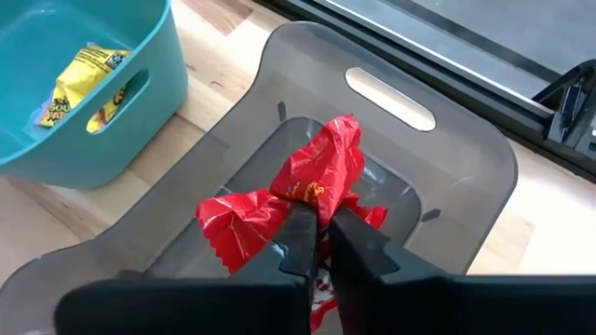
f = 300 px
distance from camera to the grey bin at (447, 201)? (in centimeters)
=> Roughly 18.6 cm.
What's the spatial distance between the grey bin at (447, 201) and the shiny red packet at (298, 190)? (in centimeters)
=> Best guess: 12.4 cm.
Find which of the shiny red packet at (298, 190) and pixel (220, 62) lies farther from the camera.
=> It's pixel (220, 62).
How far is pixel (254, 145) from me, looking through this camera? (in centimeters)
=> It's 22.4 cm away.
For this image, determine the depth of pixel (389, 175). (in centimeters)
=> 21.4 cm.
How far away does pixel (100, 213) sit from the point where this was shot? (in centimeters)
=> About 20.6 cm from the camera.
